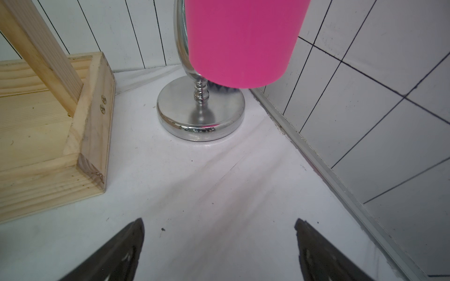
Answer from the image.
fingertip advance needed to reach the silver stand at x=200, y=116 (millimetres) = 161
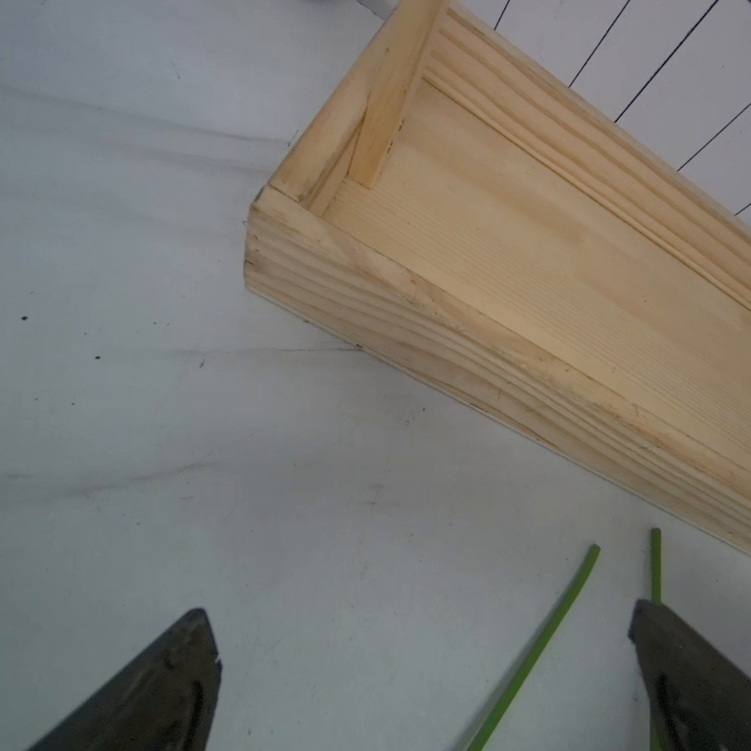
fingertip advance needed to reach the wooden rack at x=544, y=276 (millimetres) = 226
